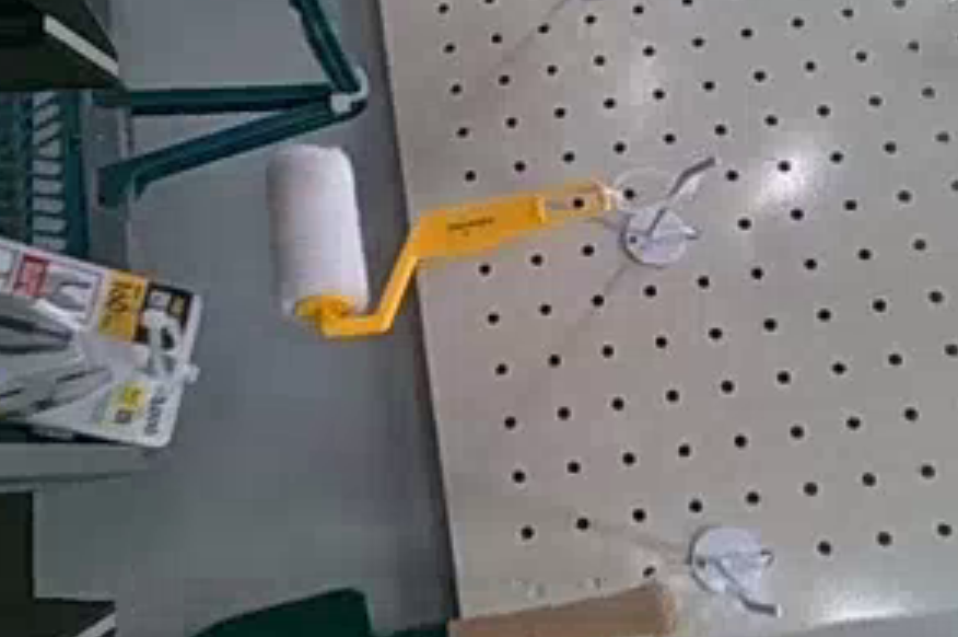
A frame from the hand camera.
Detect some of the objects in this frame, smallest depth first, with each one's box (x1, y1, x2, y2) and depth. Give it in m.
1. yellow paint roller: [269, 144, 614, 338], 0.316 m
2. white pegboard hook: [689, 529, 781, 617], 0.353 m
3. white pegboard hook: [623, 158, 715, 266], 0.391 m

